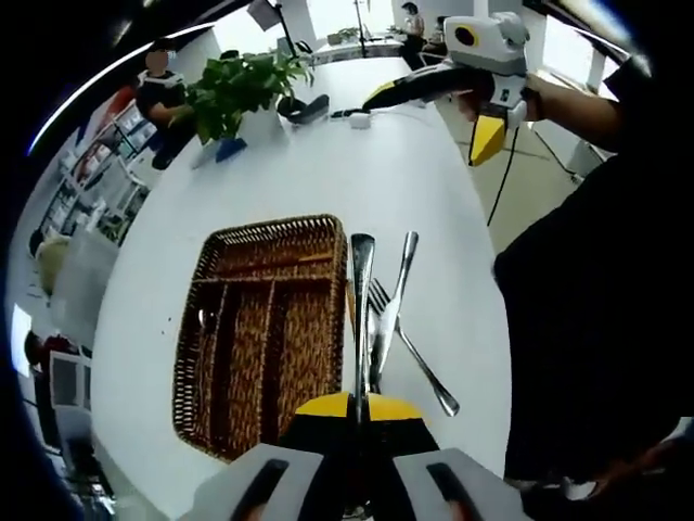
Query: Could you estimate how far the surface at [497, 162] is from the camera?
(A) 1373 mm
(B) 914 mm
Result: A
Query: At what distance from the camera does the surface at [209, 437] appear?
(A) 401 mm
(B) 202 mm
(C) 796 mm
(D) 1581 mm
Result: B
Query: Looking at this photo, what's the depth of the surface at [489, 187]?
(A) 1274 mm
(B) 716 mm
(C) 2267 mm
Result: A
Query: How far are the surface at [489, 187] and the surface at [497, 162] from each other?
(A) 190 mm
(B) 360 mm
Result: B
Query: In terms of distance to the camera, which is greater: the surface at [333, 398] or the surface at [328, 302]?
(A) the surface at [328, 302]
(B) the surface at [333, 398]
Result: A
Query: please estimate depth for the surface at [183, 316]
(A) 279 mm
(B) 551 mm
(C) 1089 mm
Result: A
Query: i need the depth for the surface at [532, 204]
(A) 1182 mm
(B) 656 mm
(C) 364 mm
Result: A
